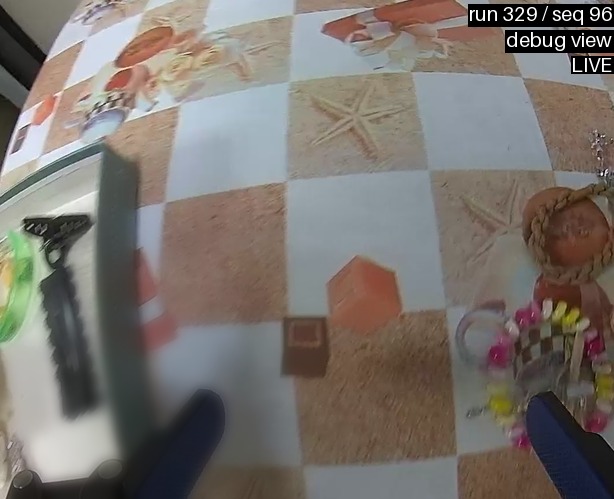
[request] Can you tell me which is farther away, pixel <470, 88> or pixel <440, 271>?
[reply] Pixel <470, 88>
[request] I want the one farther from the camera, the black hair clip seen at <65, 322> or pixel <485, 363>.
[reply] The black hair clip seen at <65, 322>
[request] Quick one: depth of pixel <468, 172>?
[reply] Roughly 15.9 cm
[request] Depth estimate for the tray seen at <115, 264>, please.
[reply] Roughly 15.7 cm
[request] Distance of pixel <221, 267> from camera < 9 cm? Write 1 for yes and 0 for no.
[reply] 0
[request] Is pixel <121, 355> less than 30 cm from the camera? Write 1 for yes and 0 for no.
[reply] 1
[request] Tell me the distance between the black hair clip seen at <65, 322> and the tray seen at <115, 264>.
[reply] Roughly 5.3 cm
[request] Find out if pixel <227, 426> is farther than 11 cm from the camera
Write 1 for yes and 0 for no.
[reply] 1
